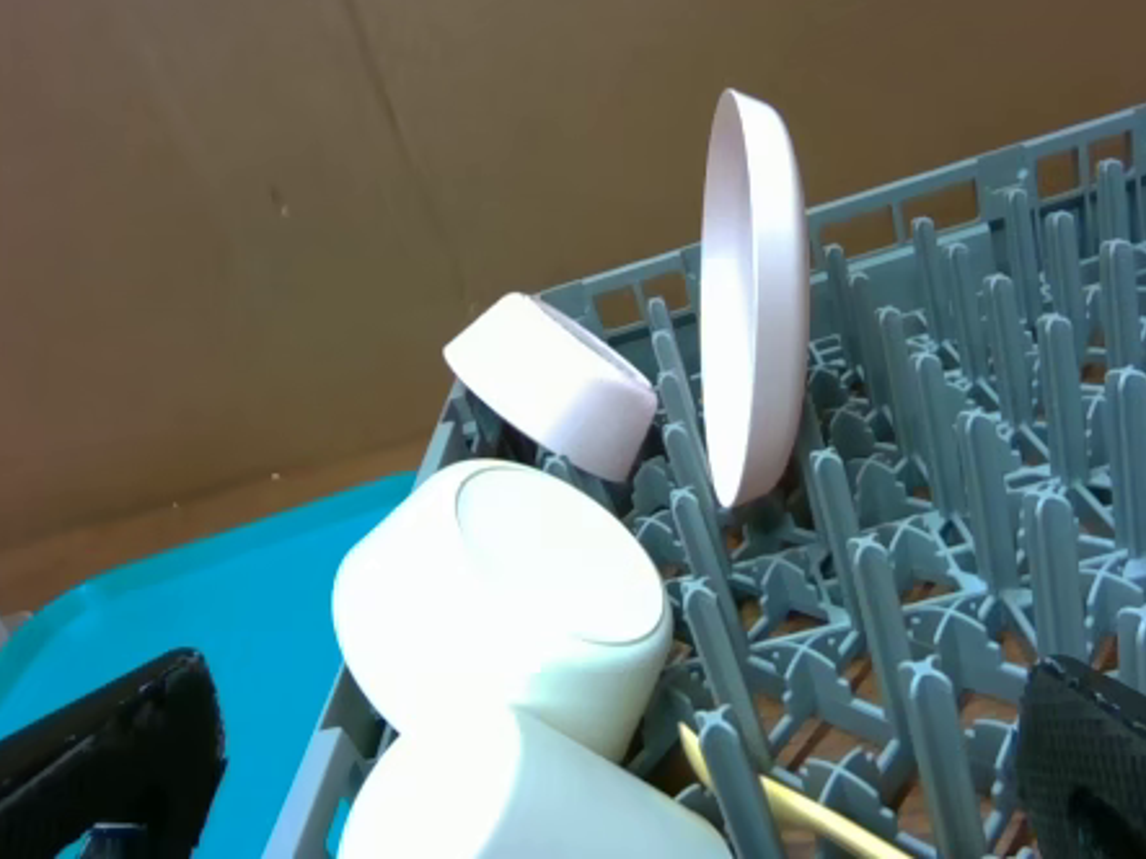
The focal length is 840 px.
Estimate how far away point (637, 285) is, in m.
0.538
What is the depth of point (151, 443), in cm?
68.5
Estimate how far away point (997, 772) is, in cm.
25.4
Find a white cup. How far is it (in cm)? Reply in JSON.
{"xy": [500, 609], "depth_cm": 25.1}
